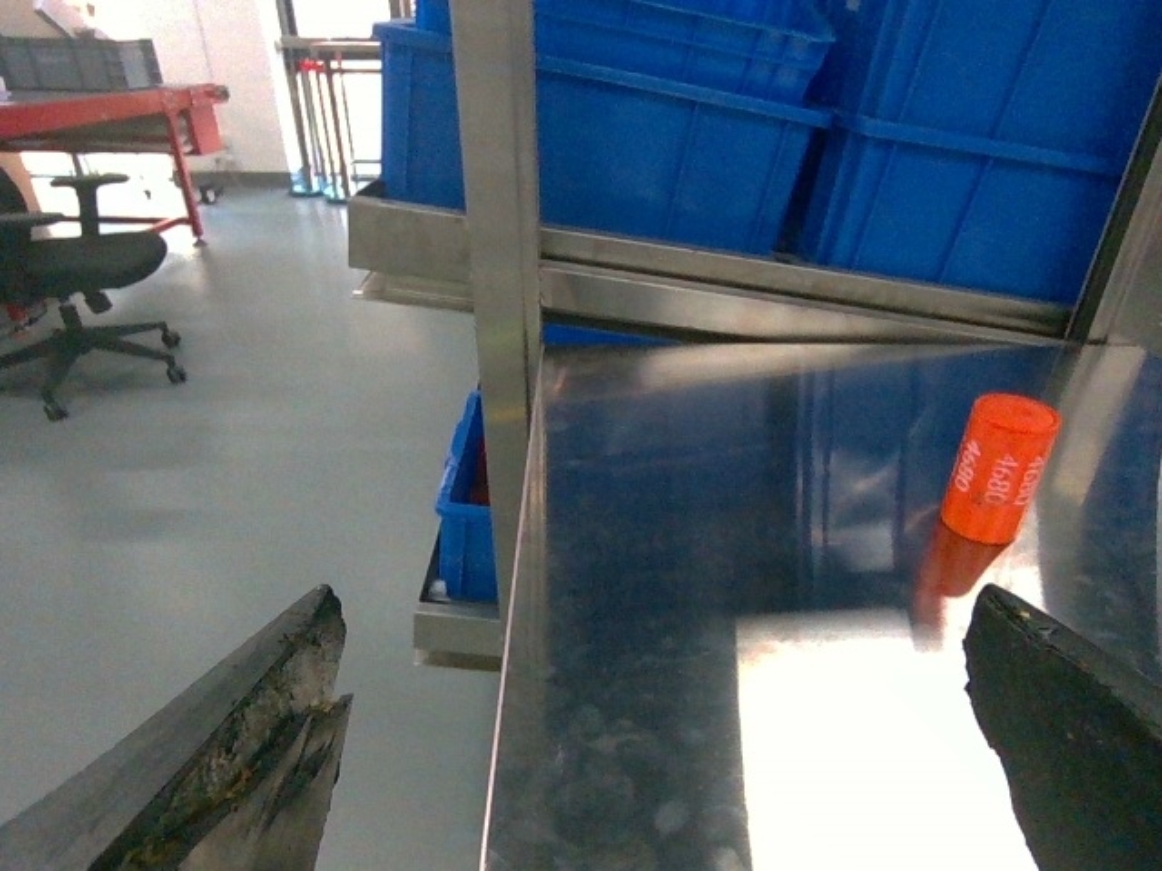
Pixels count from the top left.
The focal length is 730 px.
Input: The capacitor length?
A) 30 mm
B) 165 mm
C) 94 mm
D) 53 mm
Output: C)
